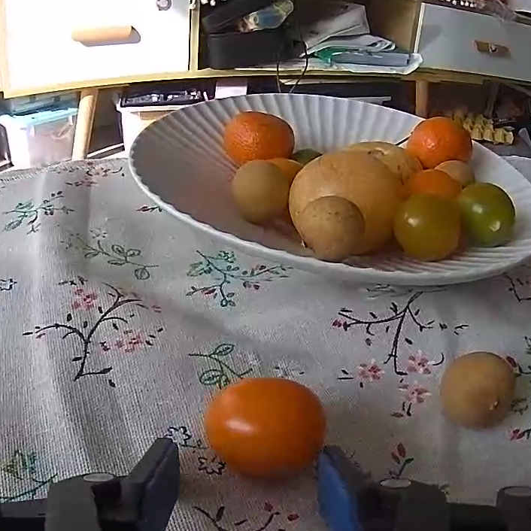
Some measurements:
Do you know how wide the small orange tomato at (265, 428) is, in inches? Digits only.
Answer:
1.3
How far from the camera would you say the floral cloth at (15, 332) is, in inches? Digits only.
Answer:
7.9
